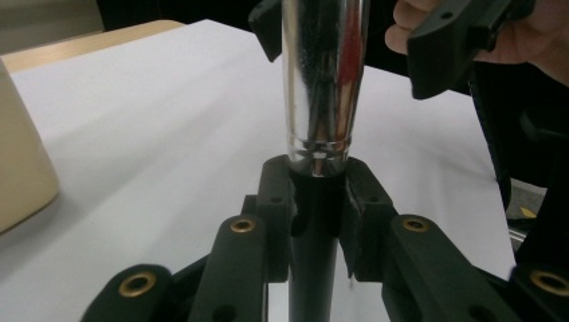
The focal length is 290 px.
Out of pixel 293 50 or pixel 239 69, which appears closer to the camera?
pixel 293 50

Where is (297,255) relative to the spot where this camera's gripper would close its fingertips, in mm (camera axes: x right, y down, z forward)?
(-6, 22, -23)

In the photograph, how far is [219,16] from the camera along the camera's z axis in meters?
1.12

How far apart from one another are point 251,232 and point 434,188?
0.24m

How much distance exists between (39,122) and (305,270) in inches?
11.01

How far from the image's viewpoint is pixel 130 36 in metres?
0.48

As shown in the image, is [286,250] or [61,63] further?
[61,63]

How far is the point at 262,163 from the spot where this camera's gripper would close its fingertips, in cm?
14.6

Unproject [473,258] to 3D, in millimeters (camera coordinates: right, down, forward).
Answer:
(136, 70, 208)

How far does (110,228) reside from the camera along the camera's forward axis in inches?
7.23

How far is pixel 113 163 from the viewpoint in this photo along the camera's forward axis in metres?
0.23

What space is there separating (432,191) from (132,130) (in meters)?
0.28

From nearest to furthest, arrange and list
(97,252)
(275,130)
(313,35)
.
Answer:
(313,35) < (97,252) < (275,130)

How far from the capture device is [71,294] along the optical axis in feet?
0.49

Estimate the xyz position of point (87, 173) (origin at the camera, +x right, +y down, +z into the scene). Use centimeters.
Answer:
(-14.7, 0.9, 21.5)

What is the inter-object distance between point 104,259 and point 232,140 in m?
0.14

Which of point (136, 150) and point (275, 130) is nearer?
point (136, 150)

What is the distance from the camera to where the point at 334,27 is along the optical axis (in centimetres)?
6.2

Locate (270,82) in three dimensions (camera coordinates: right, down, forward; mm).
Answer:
(-19, -104, 383)

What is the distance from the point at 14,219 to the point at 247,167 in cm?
15.2

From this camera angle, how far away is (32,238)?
0.17 m

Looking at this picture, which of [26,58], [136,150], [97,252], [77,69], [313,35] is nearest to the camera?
[313,35]

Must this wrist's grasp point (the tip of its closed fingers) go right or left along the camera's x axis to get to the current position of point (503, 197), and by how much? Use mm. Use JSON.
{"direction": "right", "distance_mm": 204}

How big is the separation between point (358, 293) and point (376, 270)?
4.59 inches

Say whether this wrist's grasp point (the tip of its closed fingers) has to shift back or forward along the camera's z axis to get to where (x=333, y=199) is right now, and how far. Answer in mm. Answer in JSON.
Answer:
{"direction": "back", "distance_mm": 28}

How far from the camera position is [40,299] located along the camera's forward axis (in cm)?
14.7

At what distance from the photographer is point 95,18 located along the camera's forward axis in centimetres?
149.9
